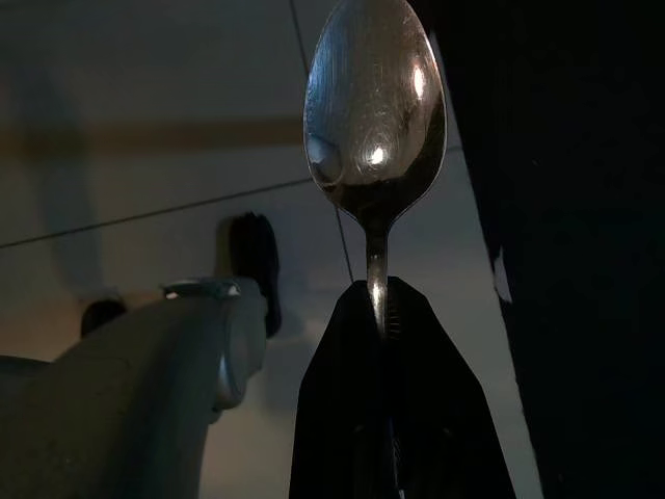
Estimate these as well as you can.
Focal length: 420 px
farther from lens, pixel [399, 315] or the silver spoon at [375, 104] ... The silver spoon at [375, 104].
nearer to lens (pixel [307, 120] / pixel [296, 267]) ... Pixel [307, 120].
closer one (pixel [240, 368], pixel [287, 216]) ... Pixel [240, 368].
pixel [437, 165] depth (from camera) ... 0.114 m.
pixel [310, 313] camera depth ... 0.654 m.
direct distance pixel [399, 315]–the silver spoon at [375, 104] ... 0.057 m.
